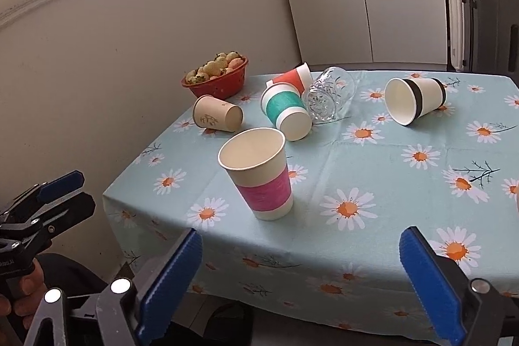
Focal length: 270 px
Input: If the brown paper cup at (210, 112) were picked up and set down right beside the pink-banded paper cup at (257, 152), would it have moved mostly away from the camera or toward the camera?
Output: toward the camera
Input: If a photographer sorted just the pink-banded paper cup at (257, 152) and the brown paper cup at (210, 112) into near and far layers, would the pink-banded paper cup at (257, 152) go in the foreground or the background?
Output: the foreground
